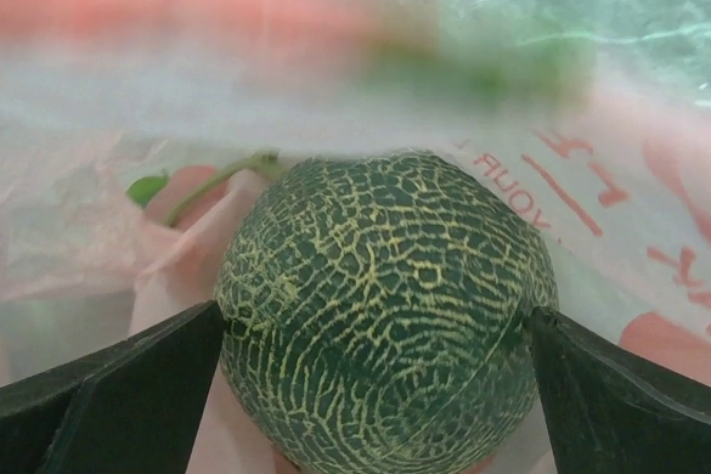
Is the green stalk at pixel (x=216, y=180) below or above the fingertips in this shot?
In the shot, the green stalk at pixel (x=216, y=180) is above the fingertips.
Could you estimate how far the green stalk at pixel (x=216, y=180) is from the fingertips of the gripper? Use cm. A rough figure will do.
17 centimetres in a straight line.
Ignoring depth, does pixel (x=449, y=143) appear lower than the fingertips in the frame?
No.
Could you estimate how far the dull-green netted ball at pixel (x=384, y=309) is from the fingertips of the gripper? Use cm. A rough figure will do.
2 centimetres in a straight line.
